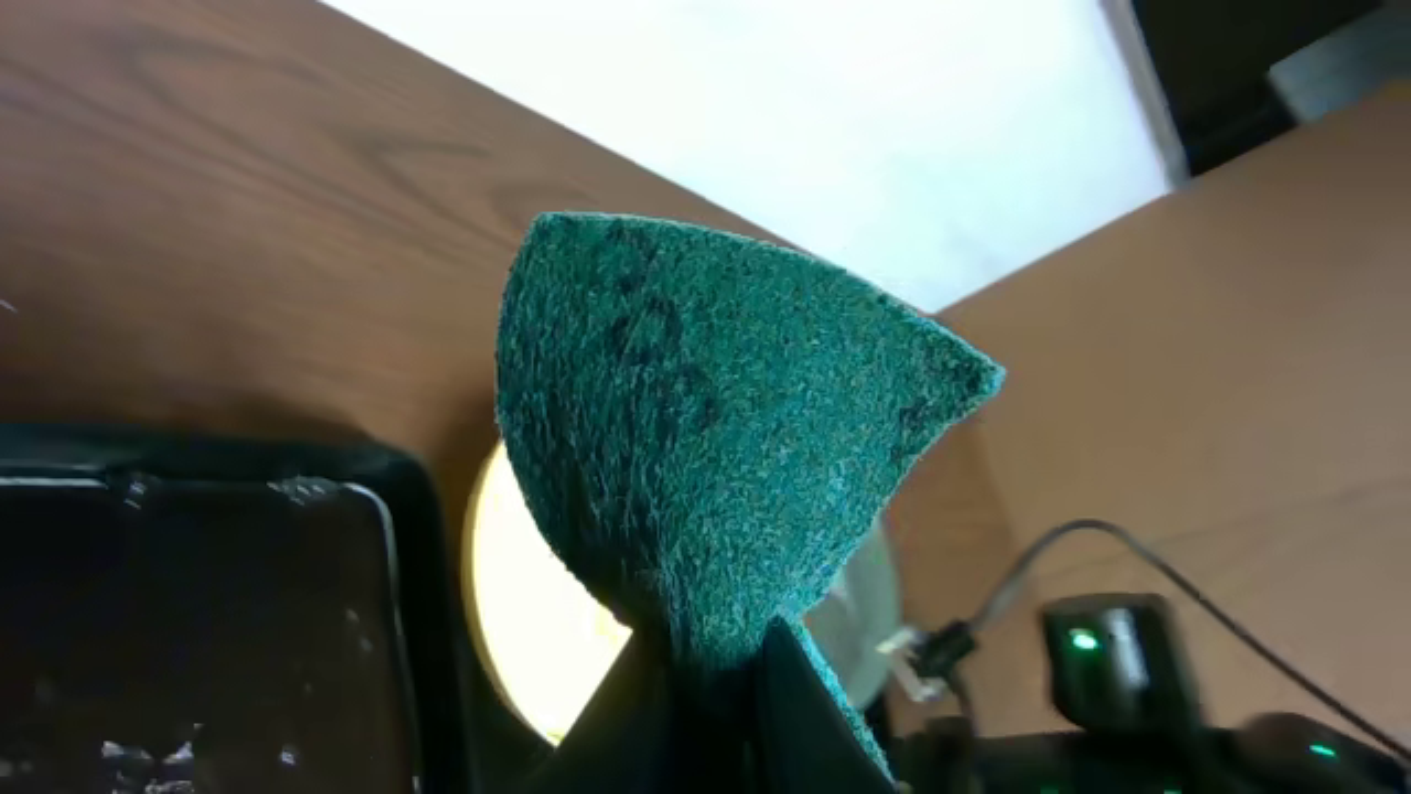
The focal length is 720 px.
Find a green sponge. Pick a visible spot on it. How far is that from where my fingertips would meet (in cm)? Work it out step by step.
Where the fingertips would meet: pixel (704, 652), depth: about 9.5 cm
Green sponge: pixel (733, 393), depth: about 8.9 cm
Ahead = object depth - fingertip depth = 8.9 - 9.5 = -0.6 cm
Right of the fingertips: about 0.4 cm
Down from the fingertips: about -3.4 cm
Distance = sqrt(ahead^2 + right^2 + down^2) = sqrt((-0.6)^2 + 0.4^2 + (-3.4)^2) = 3.5 cm
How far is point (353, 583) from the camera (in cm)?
30.0
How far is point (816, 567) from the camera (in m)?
0.090
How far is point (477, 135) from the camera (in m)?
0.493
